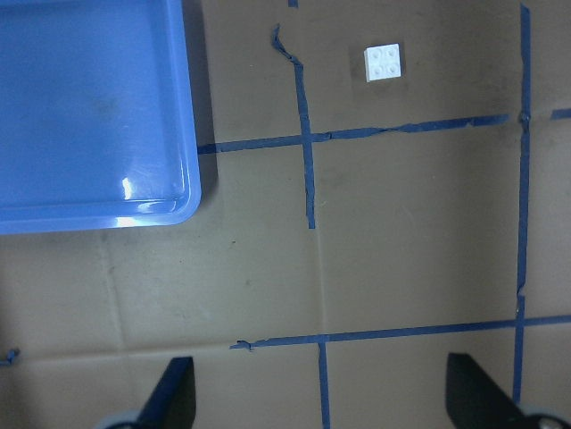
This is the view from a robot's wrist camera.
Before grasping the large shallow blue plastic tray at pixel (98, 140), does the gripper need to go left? Yes.
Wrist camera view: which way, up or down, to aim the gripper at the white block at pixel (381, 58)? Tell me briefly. The gripper should go up.
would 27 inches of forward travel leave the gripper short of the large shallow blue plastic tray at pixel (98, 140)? No.
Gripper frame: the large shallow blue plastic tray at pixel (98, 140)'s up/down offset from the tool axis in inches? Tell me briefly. Estimate: 4.4 inches up.
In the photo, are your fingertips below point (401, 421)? No.
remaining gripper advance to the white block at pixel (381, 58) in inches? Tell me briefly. The white block at pixel (381, 58): 10.9 inches.
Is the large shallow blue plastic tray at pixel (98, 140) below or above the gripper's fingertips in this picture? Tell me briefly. In the picture, the large shallow blue plastic tray at pixel (98, 140) is above the gripper's fingertips.
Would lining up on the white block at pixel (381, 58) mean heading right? Yes.
